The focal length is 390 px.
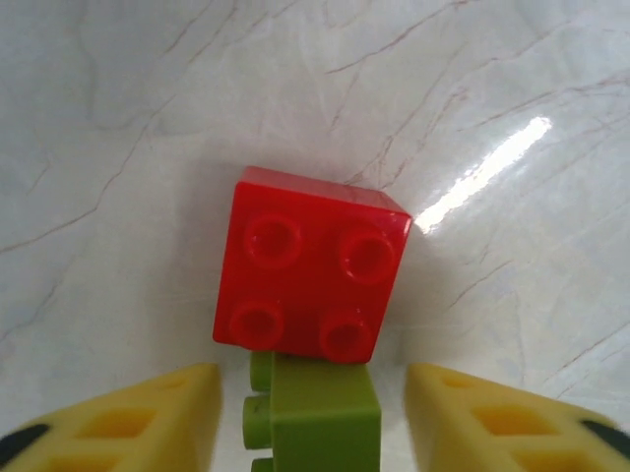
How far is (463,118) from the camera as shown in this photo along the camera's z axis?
0.082 meters

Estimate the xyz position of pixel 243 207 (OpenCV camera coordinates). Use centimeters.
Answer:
(-1.1, -0.5, 6.6)

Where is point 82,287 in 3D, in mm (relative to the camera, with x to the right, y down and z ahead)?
(-52, 12, 88)

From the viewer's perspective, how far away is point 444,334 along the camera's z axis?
3.87 inches

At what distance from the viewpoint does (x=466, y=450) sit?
59mm

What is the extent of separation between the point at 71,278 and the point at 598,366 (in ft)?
0.450

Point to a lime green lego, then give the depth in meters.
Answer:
[317, 421], 0.065 meters

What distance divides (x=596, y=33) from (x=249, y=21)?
70mm

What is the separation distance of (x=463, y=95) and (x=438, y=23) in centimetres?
1.5

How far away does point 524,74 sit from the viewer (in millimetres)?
80

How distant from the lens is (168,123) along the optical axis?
3.08 inches

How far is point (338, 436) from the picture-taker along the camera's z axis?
0.066 meters

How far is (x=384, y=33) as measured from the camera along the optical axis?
0.248ft

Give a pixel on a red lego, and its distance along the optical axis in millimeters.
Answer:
(310, 275), 70 millimeters

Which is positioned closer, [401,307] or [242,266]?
[242,266]

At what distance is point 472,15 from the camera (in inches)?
2.97

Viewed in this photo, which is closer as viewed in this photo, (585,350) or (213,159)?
(213,159)
